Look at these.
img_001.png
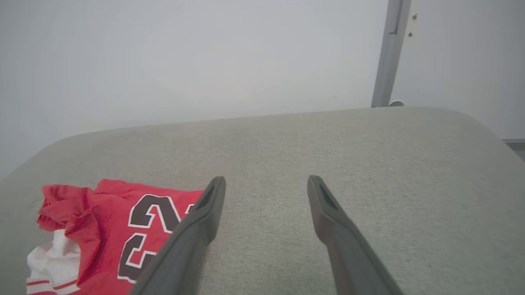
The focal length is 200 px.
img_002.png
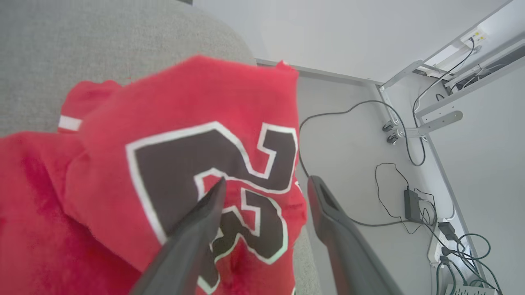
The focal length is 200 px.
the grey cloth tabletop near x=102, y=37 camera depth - 20.2 cm
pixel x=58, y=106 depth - 15.7 cm
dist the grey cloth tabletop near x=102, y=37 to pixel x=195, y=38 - 10.6 cm
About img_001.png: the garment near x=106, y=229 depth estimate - 22.3 cm
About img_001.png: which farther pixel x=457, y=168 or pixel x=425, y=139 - Pixel x=425, y=139
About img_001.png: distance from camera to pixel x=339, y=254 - 6.6 cm
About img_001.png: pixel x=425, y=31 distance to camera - 50.2 cm
